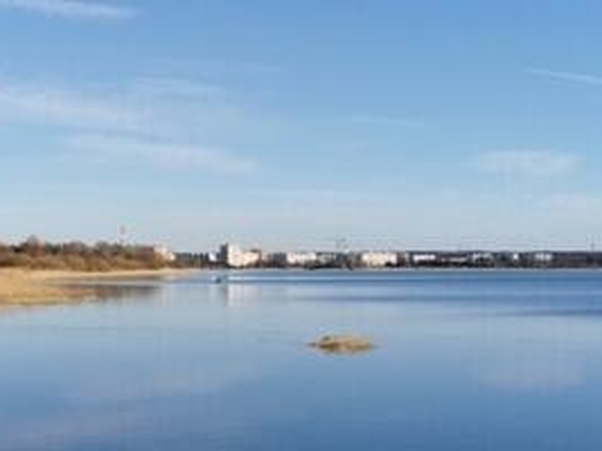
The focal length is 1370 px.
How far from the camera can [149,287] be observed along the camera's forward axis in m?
69.7

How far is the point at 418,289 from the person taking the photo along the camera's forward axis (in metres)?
71.0

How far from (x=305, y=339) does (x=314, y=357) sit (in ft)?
15.2

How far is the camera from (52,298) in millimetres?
46422

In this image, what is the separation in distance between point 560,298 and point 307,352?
33542 millimetres

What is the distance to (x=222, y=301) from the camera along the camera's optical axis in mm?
49855

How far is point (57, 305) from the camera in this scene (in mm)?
42122

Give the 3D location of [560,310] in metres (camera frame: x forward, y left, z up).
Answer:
(42.74, -7.81, -2.57)

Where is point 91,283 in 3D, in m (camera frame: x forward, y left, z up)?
(78.04, 12.00, -3.30)

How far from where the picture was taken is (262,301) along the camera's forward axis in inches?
1969

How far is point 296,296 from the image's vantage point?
185ft

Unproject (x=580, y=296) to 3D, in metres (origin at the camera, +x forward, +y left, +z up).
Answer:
(59.18, -11.65, -2.98)

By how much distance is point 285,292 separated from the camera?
212 feet

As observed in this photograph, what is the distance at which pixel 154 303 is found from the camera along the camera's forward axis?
152 feet
